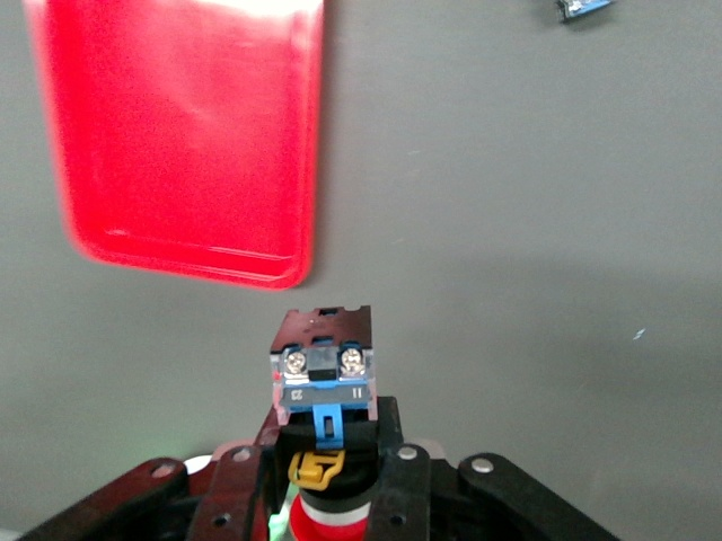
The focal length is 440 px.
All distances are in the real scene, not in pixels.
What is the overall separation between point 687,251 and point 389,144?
0.281 m

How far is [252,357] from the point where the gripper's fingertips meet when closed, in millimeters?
366

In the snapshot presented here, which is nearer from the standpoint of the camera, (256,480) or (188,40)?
(256,480)

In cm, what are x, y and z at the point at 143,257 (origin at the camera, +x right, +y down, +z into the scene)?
(-23.6, -1.9, 46.5)

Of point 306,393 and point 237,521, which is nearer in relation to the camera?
point 237,521

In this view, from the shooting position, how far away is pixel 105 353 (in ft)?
1.796

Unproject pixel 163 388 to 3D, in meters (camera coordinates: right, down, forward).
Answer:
(-0.255, 0.143, 0.550)

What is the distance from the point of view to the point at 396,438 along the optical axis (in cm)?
12.9

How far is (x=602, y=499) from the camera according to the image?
48.8 centimetres

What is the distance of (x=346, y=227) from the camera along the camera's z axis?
0.433 m

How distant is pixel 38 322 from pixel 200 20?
425mm

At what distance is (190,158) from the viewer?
1.437 ft

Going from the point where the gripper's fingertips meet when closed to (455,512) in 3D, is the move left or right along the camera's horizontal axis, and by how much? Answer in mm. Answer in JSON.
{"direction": "right", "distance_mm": 33}

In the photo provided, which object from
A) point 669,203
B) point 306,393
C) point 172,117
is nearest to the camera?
point 306,393

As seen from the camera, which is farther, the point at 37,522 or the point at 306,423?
the point at 37,522

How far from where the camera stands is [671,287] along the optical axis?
0.396m

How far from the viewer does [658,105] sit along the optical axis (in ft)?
1.148

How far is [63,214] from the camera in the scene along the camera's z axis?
48.9 cm

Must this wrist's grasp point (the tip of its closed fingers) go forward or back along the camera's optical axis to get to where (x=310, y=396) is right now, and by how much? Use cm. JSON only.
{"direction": "back", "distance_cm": 3.4}

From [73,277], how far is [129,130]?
20.0cm

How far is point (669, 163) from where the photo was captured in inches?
14.29

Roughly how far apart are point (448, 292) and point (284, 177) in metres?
0.197

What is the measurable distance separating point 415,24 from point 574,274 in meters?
0.264

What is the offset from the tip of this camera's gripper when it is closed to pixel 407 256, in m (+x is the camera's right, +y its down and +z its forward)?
(0.053, -0.081, 0.268)

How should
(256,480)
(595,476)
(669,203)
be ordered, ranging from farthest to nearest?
(595,476) → (669,203) → (256,480)

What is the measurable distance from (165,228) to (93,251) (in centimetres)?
8.2

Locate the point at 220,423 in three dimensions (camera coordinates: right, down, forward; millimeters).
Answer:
(-183, 188, 552)
